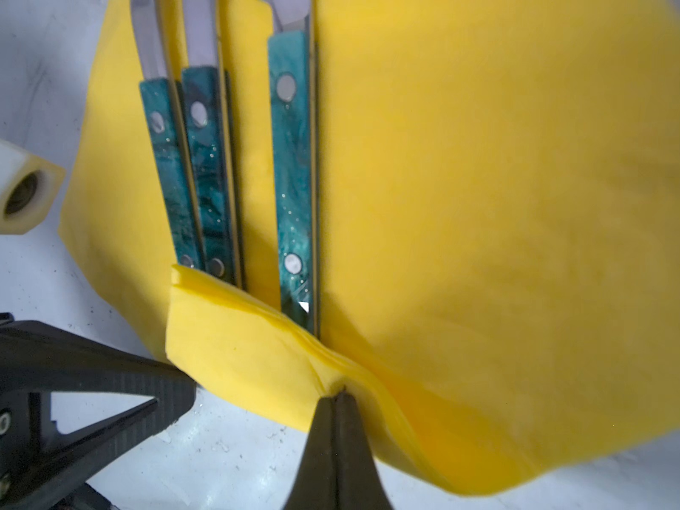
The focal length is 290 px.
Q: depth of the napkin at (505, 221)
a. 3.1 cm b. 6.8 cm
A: b. 6.8 cm
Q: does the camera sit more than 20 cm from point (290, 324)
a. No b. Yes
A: a. No
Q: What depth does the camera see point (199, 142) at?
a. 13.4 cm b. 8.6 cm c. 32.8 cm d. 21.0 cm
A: b. 8.6 cm
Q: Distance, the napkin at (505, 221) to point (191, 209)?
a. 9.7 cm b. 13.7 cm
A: a. 9.7 cm
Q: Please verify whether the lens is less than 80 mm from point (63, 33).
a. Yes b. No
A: b. No
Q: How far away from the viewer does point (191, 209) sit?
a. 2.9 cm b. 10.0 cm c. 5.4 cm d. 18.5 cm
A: b. 10.0 cm
